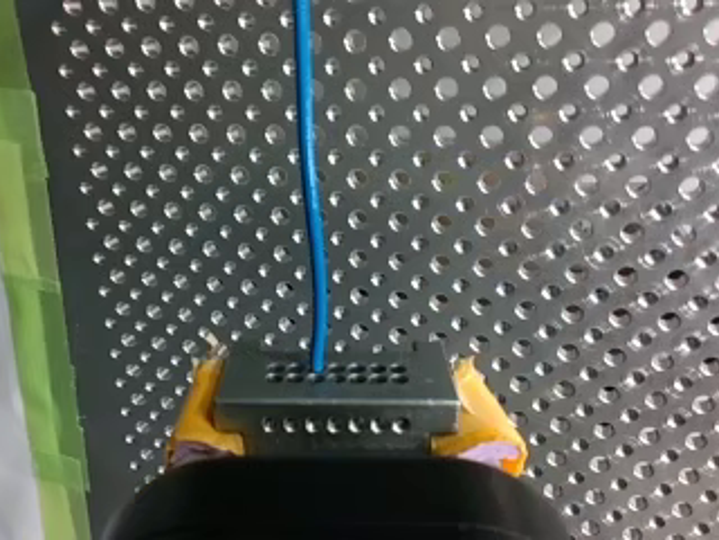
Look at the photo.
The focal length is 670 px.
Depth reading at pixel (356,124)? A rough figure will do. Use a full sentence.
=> In camera coordinates, pixel (356,124) has a depth of 31 cm.
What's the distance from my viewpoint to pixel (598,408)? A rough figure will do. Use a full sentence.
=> Pixel (598,408) lies at roughly 33 cm from the camera.
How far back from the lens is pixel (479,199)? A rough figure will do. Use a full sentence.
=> Measured from the camera, pixel (479,199) is 31 cm away.
